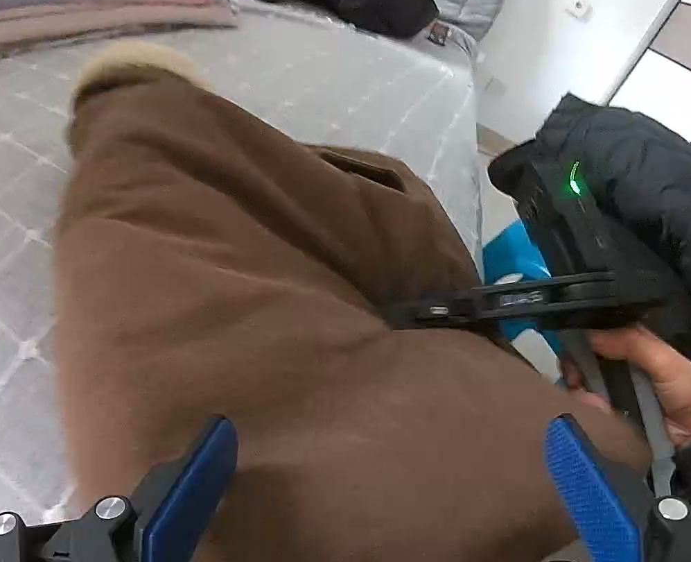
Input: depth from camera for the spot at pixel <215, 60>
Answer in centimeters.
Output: Maybe 61.6 cm.
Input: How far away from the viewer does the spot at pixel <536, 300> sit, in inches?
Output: The depth is 8.2 in.
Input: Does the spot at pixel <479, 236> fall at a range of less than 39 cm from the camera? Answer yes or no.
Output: No.
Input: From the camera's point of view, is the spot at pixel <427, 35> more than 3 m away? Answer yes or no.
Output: No.
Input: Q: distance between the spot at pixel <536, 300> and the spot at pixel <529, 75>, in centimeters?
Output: Straight line: 195.5 cm.
